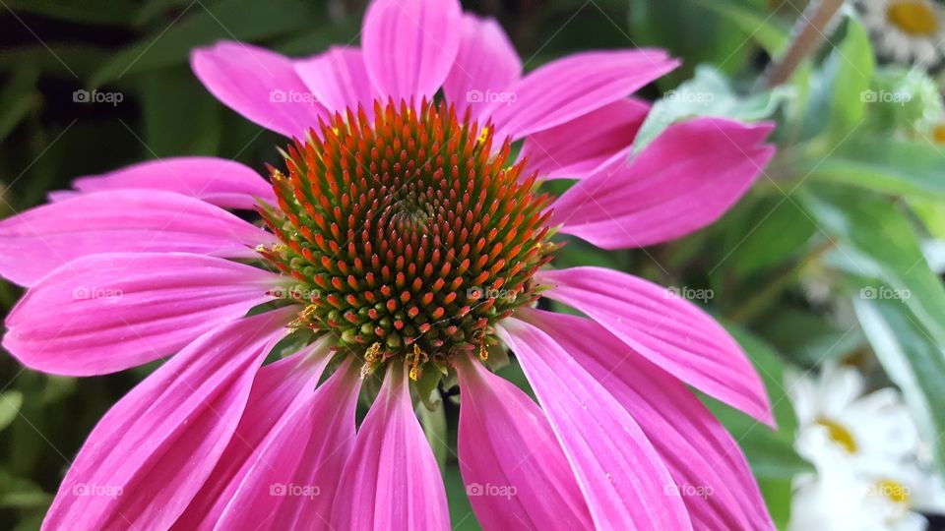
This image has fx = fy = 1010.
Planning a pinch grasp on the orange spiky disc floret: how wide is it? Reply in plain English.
I'd put it at 3.3 cm.
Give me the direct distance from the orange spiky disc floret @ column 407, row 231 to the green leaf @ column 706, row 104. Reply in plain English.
approx 4.4 cm
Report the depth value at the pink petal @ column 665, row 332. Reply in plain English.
Depth: 11.7 cm.
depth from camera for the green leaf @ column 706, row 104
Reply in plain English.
Roughly 13.1 cm from the viewpoint.
